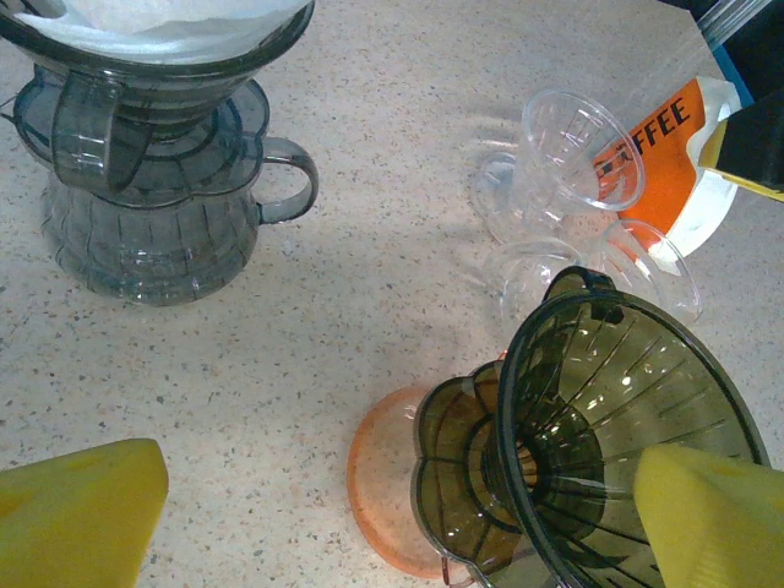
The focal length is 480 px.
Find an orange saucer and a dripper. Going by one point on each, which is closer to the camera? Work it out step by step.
Orange saucer: pixel (386, 480), depth ≈ 27.5 cm
Dripper: pixel (625, 415), depth ≈ 19.0 cm
Comparison: 19.0 < 27.5
Answer: dripper
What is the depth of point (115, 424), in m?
0.236
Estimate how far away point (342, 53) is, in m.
0.400
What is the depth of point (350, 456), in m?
0.272
